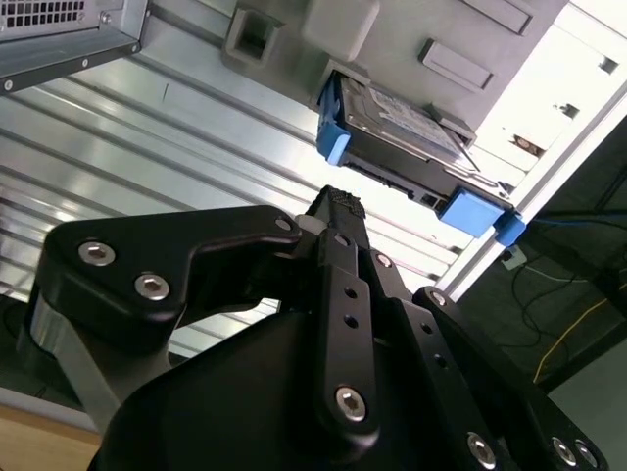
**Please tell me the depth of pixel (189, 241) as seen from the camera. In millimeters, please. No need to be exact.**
86 mm.

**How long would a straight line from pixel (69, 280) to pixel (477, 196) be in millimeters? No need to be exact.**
183 mm.

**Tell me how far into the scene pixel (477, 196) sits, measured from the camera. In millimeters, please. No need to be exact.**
196 mm.

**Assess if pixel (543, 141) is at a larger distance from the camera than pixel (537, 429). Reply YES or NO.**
YES.

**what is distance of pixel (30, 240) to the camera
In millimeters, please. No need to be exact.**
423 mm.

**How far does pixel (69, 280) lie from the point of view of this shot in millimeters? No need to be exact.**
65 mm.

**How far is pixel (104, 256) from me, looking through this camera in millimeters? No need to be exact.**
72 mm.

